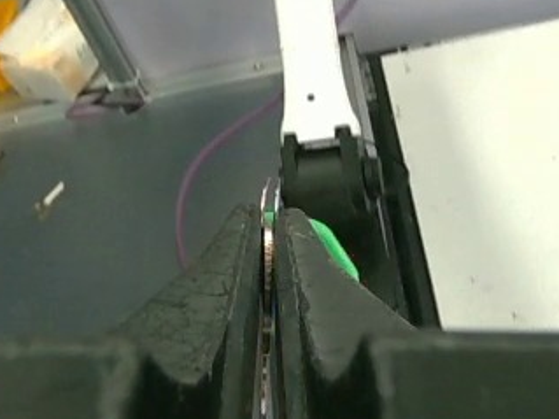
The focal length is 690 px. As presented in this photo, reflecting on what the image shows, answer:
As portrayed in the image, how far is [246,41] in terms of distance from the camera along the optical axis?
33.86 inches

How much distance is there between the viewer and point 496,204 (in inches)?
26.98

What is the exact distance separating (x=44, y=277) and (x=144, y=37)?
0.31 m

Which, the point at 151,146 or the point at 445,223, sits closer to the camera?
the point at 445,223

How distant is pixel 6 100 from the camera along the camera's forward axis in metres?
0.95

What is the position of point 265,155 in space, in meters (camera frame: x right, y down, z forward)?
(-0.016, -0.063, 0.788)

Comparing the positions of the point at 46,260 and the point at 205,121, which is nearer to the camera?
the point at 46,260

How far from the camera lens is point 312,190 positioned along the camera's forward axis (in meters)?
0.59

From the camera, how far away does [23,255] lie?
78.7 centimetres

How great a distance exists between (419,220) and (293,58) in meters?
0.22

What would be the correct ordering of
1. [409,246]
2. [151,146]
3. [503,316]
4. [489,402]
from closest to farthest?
[489,402] → [503,316] → [409,246] → [151,146]

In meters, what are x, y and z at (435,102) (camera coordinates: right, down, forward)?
(0.177, -0.122, 0.777)

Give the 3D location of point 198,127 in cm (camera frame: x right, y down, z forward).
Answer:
(-9.8, -10.1, 83.7)

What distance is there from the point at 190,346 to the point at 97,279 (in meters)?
0.69

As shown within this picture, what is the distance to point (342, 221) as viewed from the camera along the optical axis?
0.64 m

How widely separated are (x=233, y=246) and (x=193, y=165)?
693 millimetres

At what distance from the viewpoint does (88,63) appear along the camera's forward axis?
911 millimetres

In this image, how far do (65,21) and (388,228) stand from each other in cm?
52.1

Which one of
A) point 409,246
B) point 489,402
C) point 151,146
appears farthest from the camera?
point 151,146

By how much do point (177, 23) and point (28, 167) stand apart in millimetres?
261

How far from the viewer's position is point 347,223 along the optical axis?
2.114ft

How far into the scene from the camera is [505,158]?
0.71 meters

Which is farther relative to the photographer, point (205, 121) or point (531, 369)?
point (205, 121)
